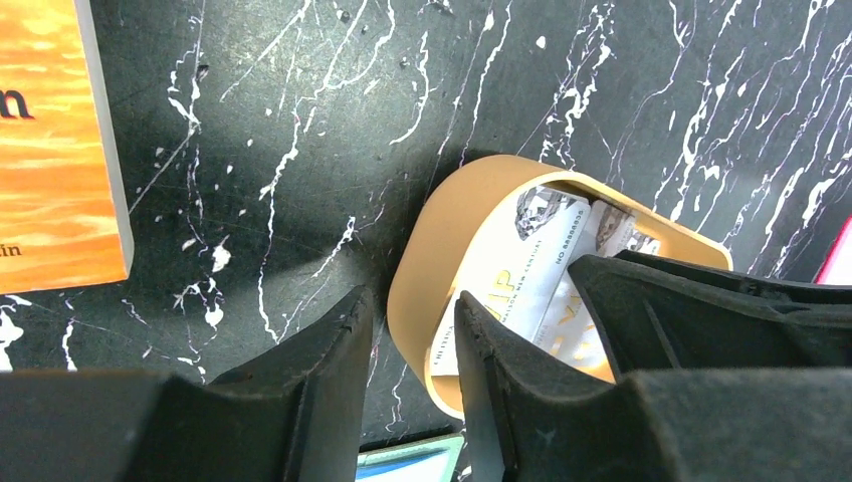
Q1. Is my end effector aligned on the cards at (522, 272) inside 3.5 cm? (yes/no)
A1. No

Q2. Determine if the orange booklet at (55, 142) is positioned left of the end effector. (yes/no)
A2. Yes

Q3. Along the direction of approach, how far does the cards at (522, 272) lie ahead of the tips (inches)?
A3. 0.9 in

